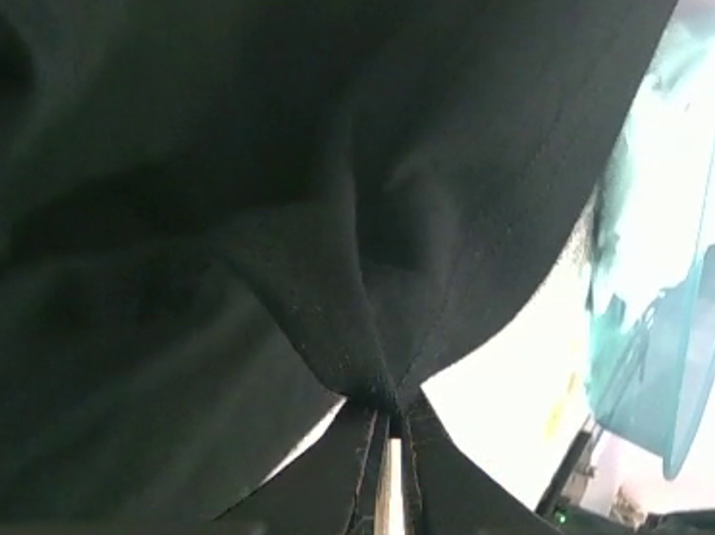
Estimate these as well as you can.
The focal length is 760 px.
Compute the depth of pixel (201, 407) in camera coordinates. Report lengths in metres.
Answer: 0.175 metres.
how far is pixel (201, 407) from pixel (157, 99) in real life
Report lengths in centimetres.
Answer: 6.9 centimetres.
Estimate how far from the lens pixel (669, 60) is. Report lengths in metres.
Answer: 0.468 metres.
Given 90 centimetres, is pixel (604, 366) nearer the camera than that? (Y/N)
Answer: Y.
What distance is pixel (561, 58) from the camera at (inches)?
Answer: 6.5 inches.
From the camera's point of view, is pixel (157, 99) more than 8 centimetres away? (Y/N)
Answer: Y.
